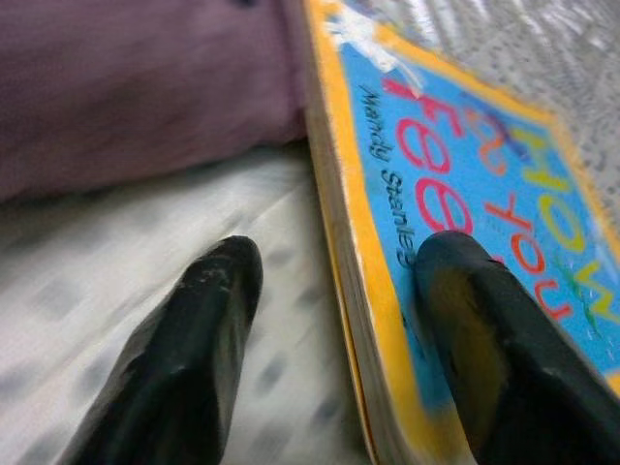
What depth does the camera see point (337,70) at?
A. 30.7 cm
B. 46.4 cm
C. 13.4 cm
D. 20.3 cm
C
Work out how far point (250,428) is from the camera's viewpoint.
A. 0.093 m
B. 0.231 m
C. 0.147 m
A
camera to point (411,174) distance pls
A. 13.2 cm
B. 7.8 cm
A
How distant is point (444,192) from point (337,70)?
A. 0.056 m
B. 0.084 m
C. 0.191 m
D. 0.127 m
A
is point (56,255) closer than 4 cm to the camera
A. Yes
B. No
B
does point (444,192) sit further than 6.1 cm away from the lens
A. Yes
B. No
A
